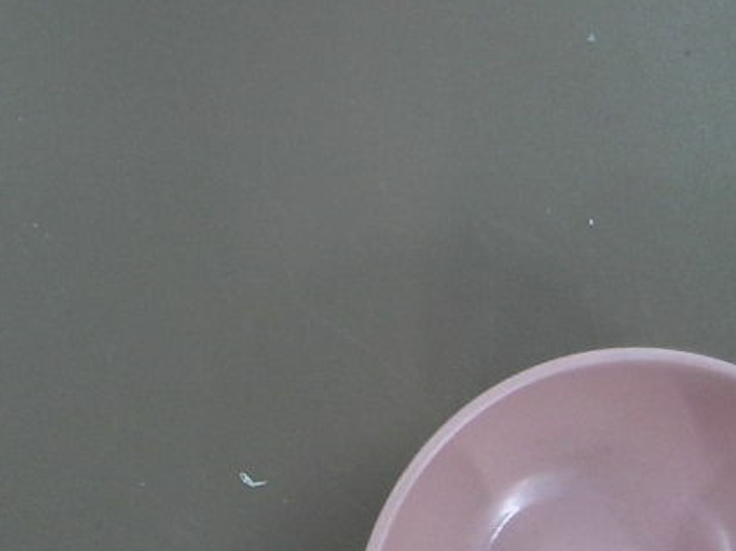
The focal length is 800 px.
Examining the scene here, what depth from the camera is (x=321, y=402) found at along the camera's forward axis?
244 mm

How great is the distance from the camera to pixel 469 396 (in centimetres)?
24.8

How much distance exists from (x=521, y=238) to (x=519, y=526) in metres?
0.085

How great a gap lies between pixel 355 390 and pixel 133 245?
8.2cm

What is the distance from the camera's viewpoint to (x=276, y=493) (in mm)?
239

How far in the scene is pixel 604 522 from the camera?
242 millimetres

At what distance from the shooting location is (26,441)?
0.234 meters

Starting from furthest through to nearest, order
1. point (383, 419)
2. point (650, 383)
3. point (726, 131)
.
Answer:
point (726, 131)
point (383, 419)
point (650, 383)

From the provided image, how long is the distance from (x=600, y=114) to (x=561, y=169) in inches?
0.91

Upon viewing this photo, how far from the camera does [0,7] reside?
252mm

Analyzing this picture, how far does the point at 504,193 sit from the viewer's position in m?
0.258

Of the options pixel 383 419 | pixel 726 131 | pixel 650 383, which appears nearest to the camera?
pixel 650 383

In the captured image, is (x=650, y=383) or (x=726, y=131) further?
(x=726, y=131)

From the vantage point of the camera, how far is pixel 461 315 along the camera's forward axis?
0.824 ft

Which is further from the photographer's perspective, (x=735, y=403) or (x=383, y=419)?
(x=383, y=419)

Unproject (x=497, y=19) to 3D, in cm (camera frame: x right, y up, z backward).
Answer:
(4.3, 8.5, -26.6)

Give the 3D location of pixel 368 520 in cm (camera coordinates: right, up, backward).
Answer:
(0.0, -7.2, -24.1)

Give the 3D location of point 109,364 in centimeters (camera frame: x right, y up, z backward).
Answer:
(-7.8, -2.7, -24.0)

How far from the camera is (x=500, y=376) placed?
0.820ft

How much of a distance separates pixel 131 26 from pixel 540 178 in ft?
0.465

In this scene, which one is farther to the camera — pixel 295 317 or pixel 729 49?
pixel 729 49

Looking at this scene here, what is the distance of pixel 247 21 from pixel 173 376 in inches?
4.63

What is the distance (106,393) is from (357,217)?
0.309 ft
